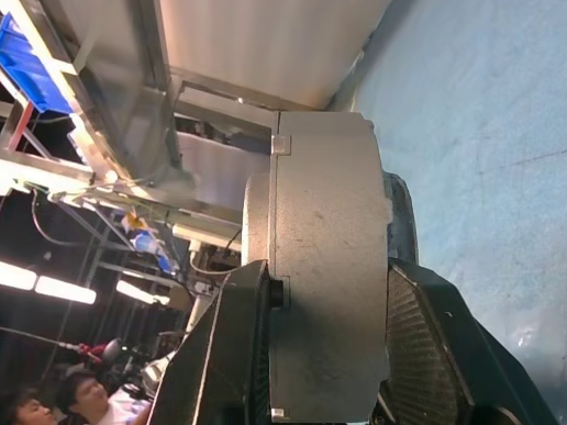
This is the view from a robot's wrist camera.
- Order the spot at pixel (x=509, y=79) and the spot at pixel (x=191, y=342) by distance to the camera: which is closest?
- The spot at pixel (x=191, y=342) is closer.
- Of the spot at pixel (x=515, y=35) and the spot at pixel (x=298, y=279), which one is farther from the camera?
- The spot at pixel (x=515, y=35) sits farther back.
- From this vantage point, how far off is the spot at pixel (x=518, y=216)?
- Maybe 25.0cm.
